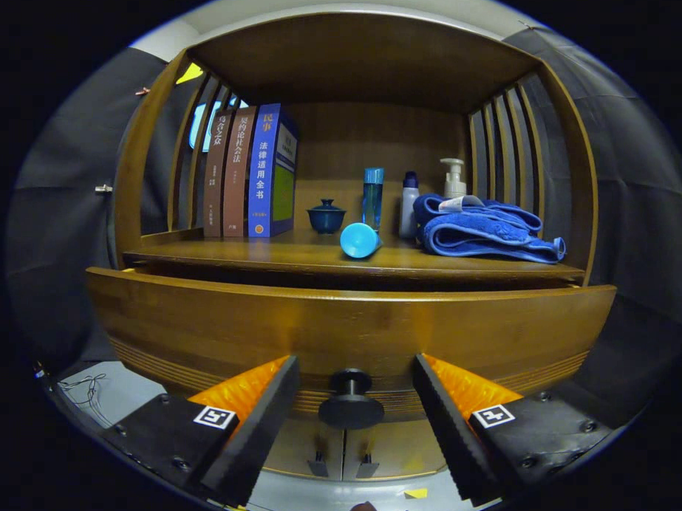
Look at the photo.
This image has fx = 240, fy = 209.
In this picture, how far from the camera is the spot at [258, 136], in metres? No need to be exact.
0.33 metres

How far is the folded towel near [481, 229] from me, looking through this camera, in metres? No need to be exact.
0.23 metres

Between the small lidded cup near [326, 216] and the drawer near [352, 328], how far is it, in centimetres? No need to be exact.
30 centimetres

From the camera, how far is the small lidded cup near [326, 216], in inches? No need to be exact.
16 inches

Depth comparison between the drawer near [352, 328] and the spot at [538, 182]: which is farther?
the spot at [538, 182]

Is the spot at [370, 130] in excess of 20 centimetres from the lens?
yes

